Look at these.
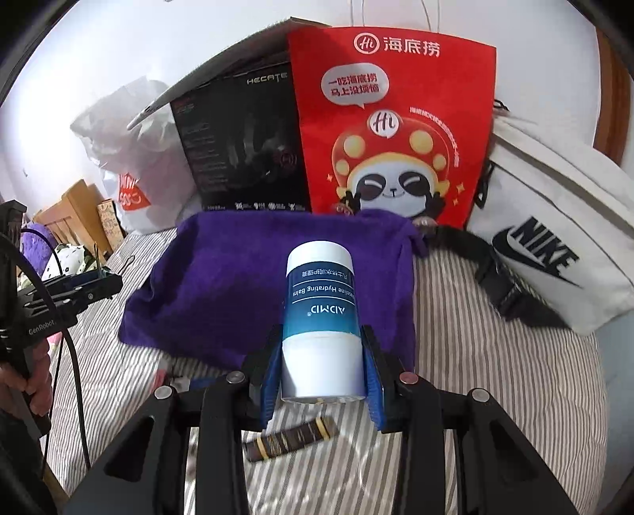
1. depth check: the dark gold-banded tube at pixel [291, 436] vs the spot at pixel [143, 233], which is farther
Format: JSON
{"answer": "spot at pixel [143, 233]"}
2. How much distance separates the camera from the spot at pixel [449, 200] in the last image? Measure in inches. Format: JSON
{"answer_in": 11.1}
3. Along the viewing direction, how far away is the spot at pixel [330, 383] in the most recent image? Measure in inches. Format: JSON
{"answer_in": 3.3}
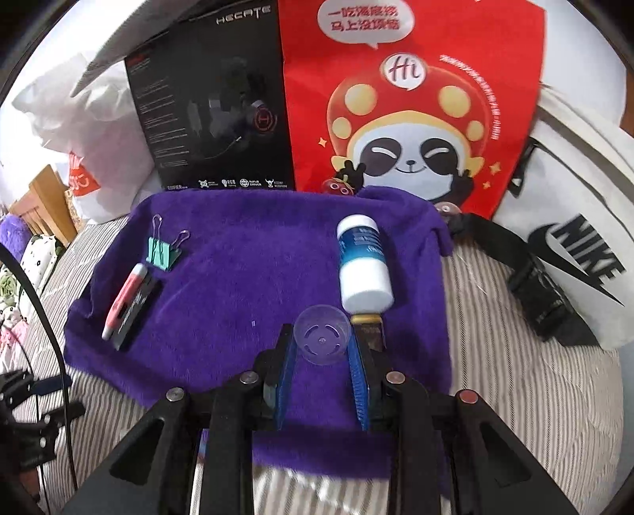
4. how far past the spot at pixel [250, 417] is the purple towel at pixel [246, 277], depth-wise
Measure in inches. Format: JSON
{"answer_in": 5.6}
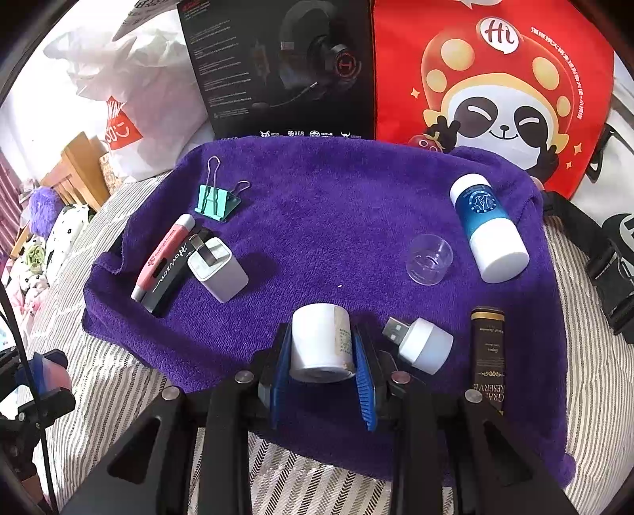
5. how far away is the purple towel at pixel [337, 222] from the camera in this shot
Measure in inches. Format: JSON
{"answer_in": 6.9}
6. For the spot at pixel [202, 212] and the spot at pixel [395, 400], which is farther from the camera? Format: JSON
{"answer": "spot at pixel [202, 212]"}
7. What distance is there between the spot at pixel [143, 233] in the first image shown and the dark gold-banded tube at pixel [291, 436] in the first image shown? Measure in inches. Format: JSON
{"answer_in": 18.6}
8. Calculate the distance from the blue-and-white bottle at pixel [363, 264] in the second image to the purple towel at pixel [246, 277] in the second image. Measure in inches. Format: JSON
{"answer_in": 4.0}
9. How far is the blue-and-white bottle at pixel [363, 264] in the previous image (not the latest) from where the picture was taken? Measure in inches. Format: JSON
{"answer_in": 6.6}
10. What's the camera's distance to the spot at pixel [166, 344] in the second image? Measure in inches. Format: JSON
{"answer_in": 6.5}
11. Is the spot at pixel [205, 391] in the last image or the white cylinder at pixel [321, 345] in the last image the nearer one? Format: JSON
{"answer": "spot at pixel [205, 391] in the last image"}
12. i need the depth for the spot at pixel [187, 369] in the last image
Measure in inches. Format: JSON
{"answer_in": 3.8}
